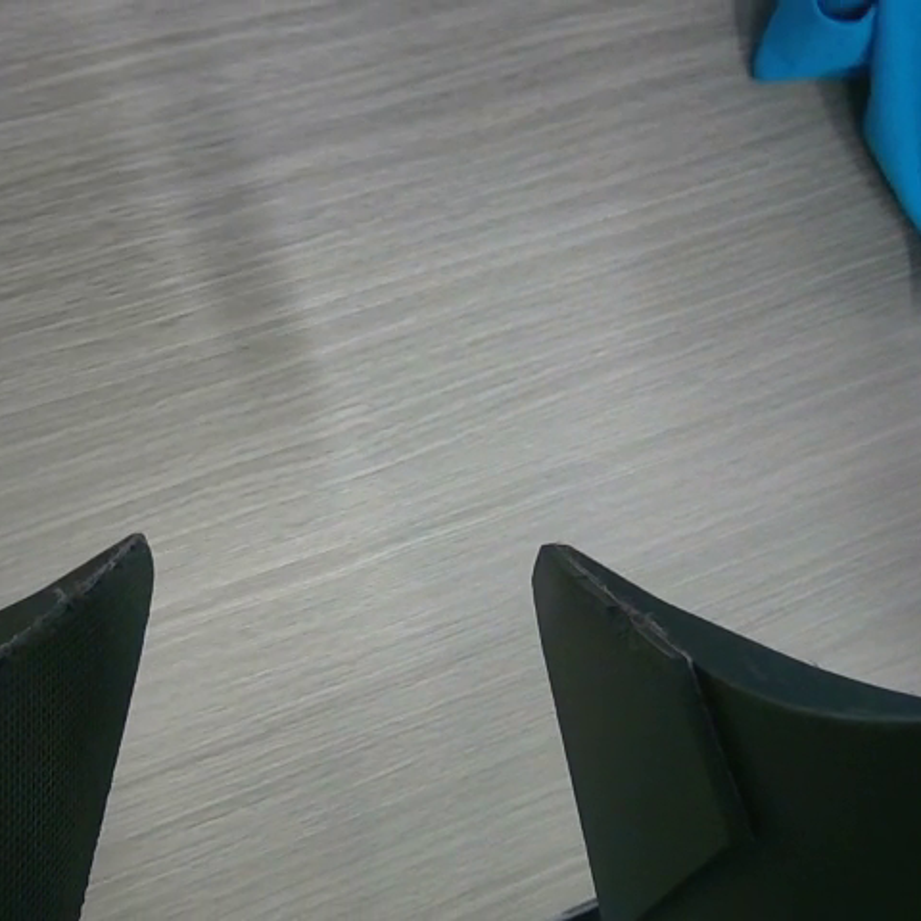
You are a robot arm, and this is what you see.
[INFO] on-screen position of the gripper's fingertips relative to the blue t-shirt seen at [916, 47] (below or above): Below.
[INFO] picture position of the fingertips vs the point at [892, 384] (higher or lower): Lower.
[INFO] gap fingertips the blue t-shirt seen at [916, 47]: 11.3 in.
